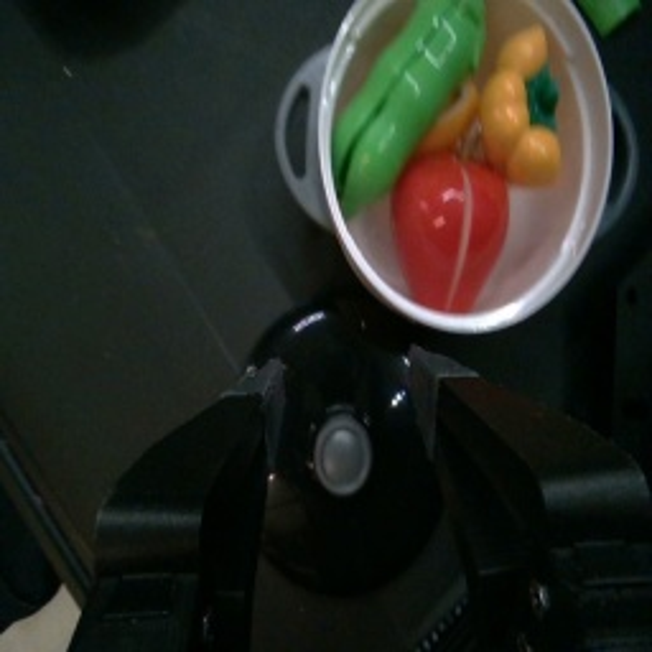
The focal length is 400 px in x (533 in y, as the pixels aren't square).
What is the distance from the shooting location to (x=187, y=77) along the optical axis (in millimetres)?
240

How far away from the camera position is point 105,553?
0.230 feet

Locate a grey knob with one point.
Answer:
[340,454]

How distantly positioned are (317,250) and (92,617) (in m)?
0.177

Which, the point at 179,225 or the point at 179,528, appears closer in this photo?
the point at 179,528

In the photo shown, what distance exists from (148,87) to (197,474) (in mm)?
225

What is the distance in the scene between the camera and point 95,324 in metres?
0.234

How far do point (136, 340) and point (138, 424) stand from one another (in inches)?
1.43

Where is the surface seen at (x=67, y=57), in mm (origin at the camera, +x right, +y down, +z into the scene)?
(-162, -127, 248)

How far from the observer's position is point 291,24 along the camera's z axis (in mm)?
236

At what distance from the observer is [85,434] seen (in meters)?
0.231

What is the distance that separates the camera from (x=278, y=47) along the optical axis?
236 mm

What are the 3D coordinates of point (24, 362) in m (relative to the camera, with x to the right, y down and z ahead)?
(-0.180, 0.016, 0.237)

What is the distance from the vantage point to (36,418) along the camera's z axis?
0.234 meters

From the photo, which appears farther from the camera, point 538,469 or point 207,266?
point 207,266

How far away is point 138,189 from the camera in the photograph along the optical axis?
0.238m
